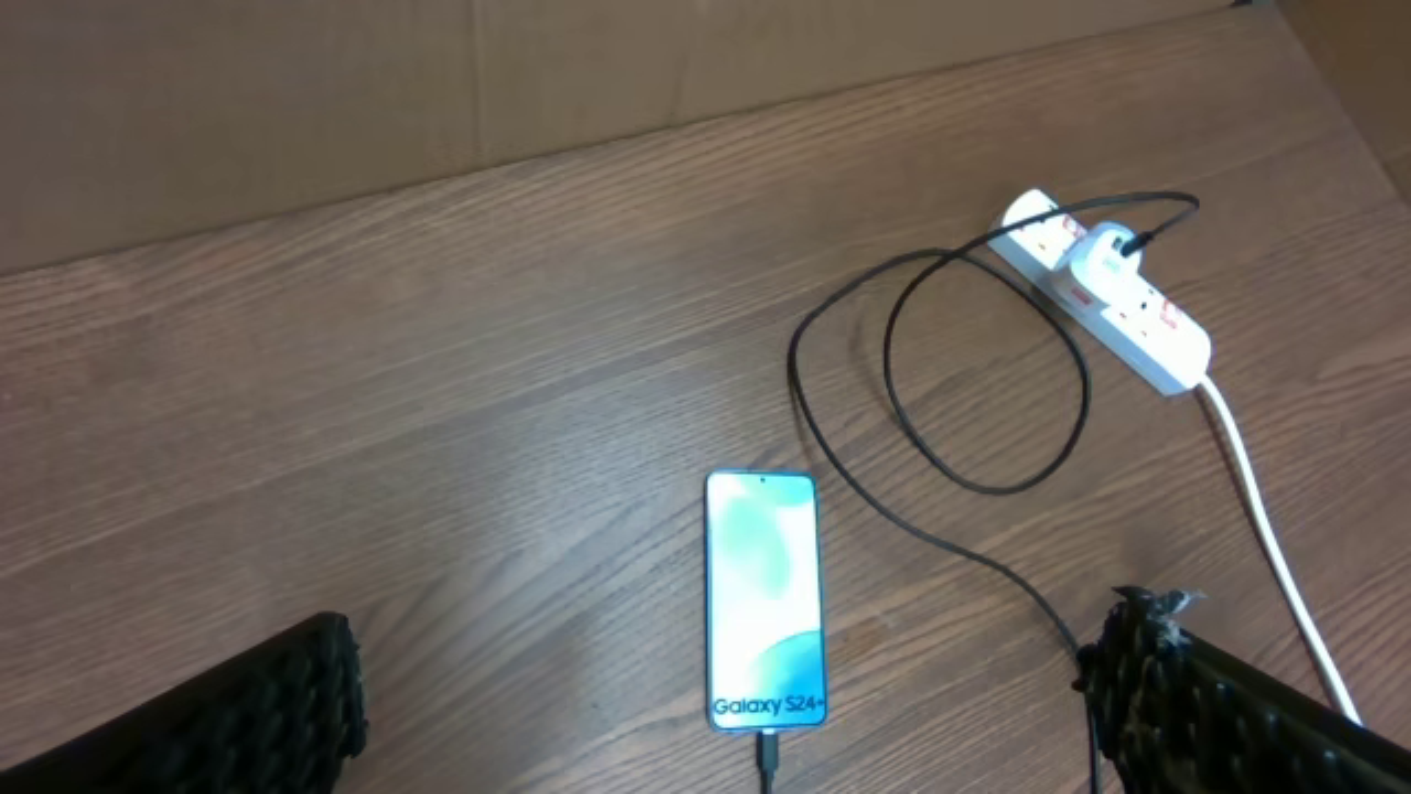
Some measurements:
Prompt: Would you say the phone is narrower than 3.3 centimeters?
A: Yes
B: No
Response: B

Prompt: In relation to the phone, is the white plug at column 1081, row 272 right or left in the image?
A: left
B: right
Response: B

Prompt: Considering only the image's vertical axis, to reach the white plug, which way does the phone need to move?
A: up
B: down
Response: A

